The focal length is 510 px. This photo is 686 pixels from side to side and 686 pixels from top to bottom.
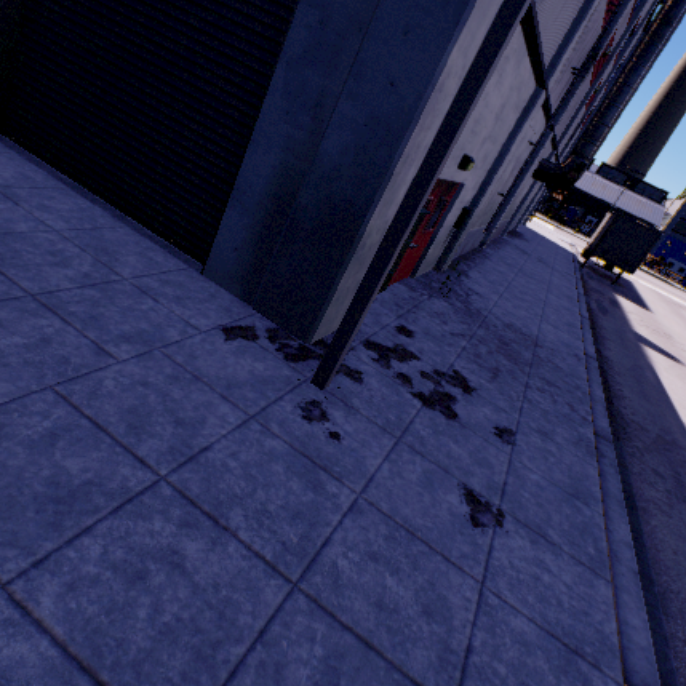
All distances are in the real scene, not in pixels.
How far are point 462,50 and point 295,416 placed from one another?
4.34m

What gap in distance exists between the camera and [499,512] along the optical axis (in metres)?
5.45

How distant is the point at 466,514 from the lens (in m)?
5.16

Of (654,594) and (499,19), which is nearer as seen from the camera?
(499,19)

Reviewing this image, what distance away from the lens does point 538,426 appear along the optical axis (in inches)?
310

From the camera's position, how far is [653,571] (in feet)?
20.8

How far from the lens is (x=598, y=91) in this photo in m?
31.7

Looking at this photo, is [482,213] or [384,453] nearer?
[384,453]

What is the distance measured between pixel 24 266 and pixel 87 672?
435cm

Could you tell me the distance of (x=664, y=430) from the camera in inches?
451

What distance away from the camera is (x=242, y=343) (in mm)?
6059

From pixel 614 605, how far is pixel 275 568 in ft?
11.3

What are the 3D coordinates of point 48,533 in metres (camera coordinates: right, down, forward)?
(-1.80, 1.16, 3.06)

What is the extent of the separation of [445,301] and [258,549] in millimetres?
8857

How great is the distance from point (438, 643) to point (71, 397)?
3.38 m

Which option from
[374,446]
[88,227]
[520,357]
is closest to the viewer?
[374,446]

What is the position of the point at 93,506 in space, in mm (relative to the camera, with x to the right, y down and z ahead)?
(-1671, 1088, 3356)

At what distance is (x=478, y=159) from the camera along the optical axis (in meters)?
11.0

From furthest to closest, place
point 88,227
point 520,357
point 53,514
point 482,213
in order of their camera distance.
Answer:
1. point 482,213
2. point 520,357
3. point 88,227
4. point 53,514

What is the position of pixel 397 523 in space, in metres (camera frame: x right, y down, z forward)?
(0.47, 1.60, 4.58)

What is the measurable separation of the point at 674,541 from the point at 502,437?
9.11 ft

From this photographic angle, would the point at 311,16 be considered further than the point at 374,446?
Yes

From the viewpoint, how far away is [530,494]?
6.03 m
